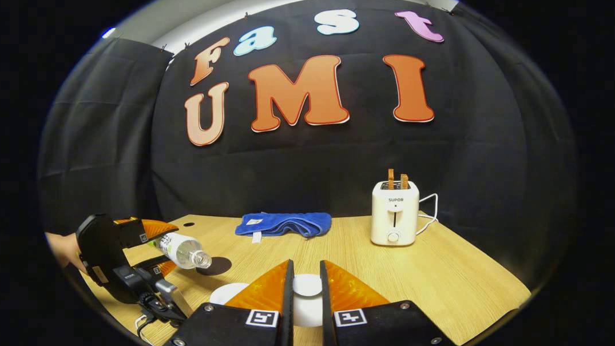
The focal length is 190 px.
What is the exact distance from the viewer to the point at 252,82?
65.0 centimetres

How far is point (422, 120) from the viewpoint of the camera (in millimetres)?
486

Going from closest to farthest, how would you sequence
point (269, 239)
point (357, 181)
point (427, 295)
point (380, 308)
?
point (380, 308)
point (427, 295)
point (269, 239)
point (357, 181)

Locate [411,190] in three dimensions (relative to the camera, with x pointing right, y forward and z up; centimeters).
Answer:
(24.0, 37.3, -4.4)

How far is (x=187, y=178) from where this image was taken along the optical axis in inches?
30.46

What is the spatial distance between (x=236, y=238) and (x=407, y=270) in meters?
0.50

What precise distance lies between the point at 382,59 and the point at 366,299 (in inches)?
28.60

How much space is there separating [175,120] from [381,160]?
3.433 feet

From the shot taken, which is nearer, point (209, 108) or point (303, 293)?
point (303, 293)

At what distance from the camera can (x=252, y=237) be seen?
21.17 inches

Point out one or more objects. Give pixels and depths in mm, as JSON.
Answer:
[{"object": "white round teacup lid", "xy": [307, 285], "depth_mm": 106}]

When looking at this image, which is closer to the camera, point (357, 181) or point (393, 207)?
point (393, 207)

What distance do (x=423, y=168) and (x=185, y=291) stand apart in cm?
75.5

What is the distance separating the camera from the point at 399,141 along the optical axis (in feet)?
1.76

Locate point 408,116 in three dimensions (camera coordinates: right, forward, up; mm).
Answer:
(326, 501, 209)

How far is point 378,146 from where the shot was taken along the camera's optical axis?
562 millimetres

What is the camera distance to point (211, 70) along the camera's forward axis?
71.6cm

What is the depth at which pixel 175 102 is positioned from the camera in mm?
794
